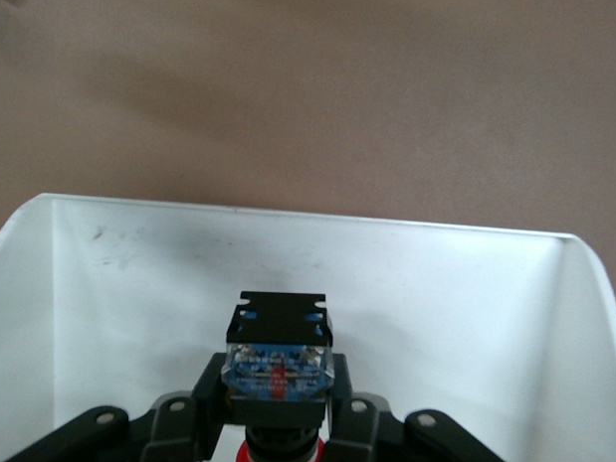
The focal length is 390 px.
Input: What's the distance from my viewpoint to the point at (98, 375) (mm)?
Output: 226 mm.
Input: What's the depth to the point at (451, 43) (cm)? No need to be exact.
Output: Looks like 30 cm.
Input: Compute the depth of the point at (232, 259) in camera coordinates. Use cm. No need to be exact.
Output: Maybe 20 cm.
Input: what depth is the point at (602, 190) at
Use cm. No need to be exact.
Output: Somewhere near 30 cm.
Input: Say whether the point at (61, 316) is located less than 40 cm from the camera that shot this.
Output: yes
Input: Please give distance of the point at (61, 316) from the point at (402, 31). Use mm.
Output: I'd say 312 mm.
